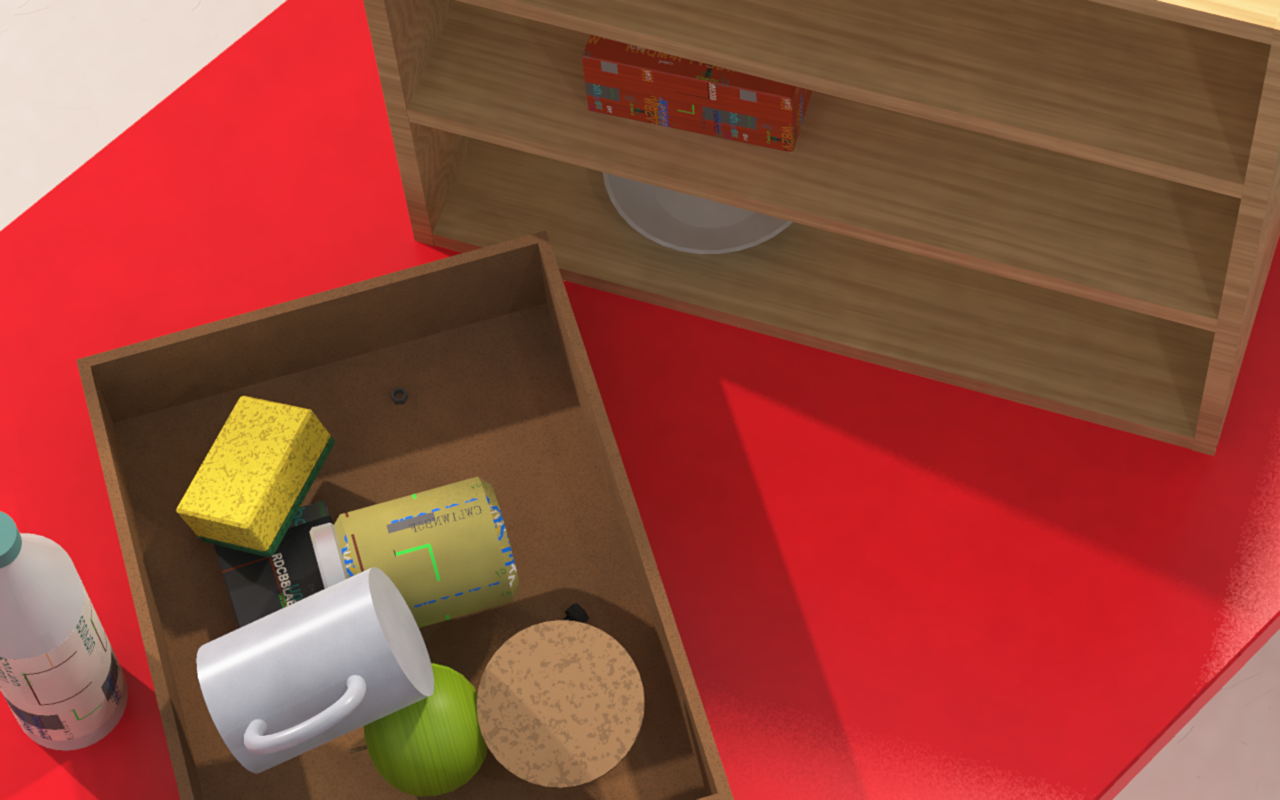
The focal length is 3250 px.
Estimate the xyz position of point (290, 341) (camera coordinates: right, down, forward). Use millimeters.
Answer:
(-219, -37, 2032)

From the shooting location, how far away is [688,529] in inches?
78.67

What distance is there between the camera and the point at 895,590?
6.463 ft

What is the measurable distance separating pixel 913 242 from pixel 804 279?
166 mm

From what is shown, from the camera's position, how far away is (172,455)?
6.694 ft

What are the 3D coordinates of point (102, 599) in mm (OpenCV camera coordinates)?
(-330, 123, 1996)

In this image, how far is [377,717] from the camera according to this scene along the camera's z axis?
183.6cm

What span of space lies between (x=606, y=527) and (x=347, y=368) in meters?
0.20

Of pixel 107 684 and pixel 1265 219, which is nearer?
pixel 1265 219

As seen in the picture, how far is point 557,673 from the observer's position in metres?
1.88

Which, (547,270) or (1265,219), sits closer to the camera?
(1265,219)

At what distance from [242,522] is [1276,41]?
67.8cm

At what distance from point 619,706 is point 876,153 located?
365mm

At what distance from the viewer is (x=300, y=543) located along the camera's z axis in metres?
1.98

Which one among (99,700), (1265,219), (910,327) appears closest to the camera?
(1265,219)

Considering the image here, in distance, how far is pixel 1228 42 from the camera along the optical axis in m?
1.79

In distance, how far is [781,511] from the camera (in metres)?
2.00
